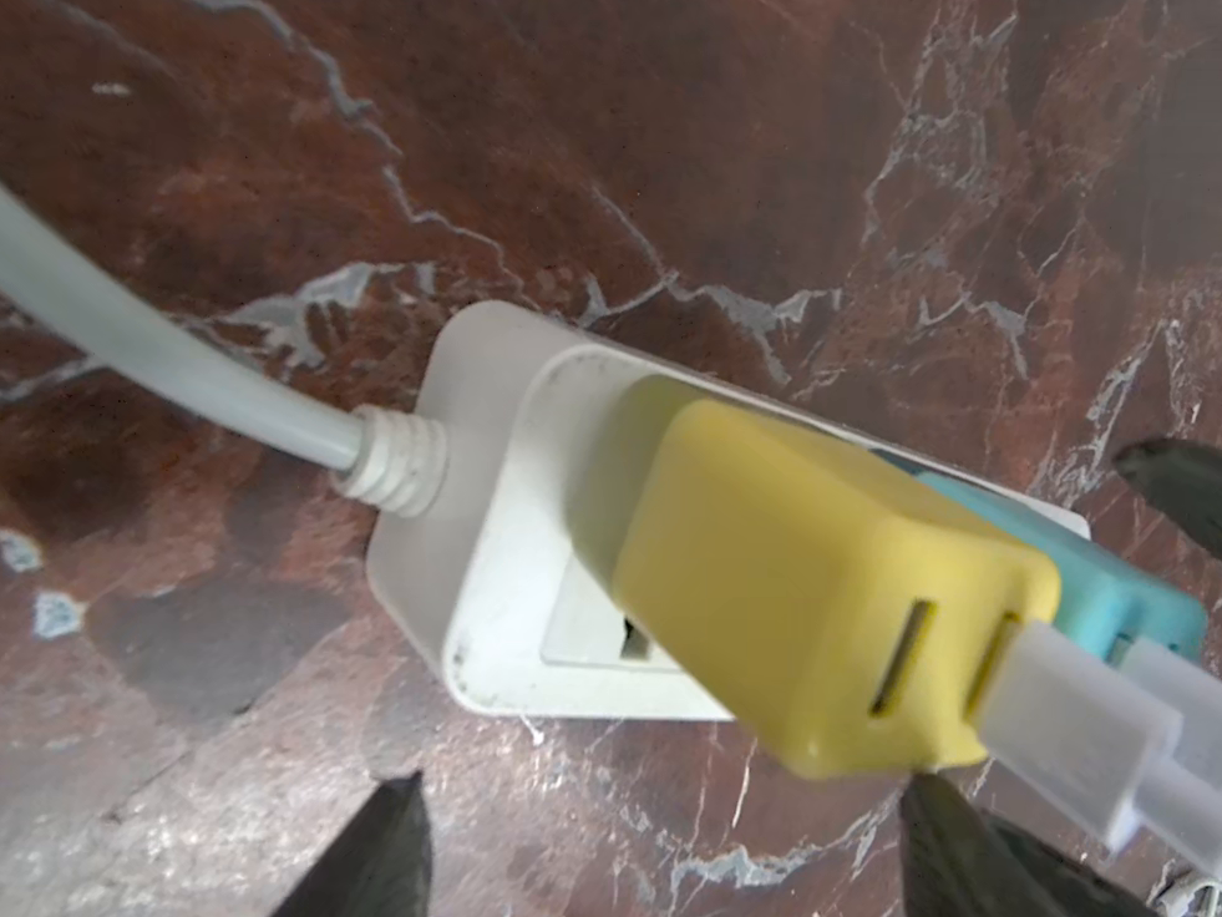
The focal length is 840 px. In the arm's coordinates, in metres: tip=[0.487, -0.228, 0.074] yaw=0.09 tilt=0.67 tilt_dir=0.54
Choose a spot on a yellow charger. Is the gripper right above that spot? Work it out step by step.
Yellow charger: pixel (837, 594)
Spot straight below the gripper: (552, 701)
Gap right in the image ≈ 0.006 m
Gap up in the image ≈ 0.032 m
Image right, in the arm's axes = (cos(yaw), sin(yaw)) = (cos(0.09), sin(0.09)) = (0.996, 0.090)
Image up, in the arm's axes = (-sin(yaw), cos(yaw)) = (-0.090, 0.996)
Move = gap right × image right + gap up × image up = 0.006 × (0.996, 0.090) + 0.032 × (-0.090, 0.996) = (0.003, 0.032) m
New position = tip + move = (0.487, -0.228) + (0.003, 0.032) = (0.490, -0.196) m
Distance to move = √(0.003² + 0.032²) = 0.032 m
Lined up (within 0.02 m)? 0.032 ≥ 0.02, so no
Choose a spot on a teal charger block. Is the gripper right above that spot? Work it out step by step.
Teal charger block: pixel (1120, 606)
Spot straight below the gripper: (552, 701)
Gap right in the image ≈ 0.059 m
Gap up in the image ≈ 0.015 m
Image right, in the arm's axes = (cos(yaw), sin(yaw)) = (cos(0.09), sin(0.09)) = (0.996, 0.090)
Image up, in the arm's axes = (-sin(yaw), cos(yaw)) = (-0.090, 0.996)
Move = gap right × image right + gap up × image up = 0.059 × (0.996, 0.090) + 0.015 × (-0.090, 0.996) = (0.057, 0.020) m
New position = tip + move = (0.487, -0.228) + (0.057, 0.020) = (0.544, -0.208) m
Distance to move = √(0.057² + 0.020²) = 0.060 m
Lined up (within 0.02 m)? 0.060 ≥ 0.02, so no
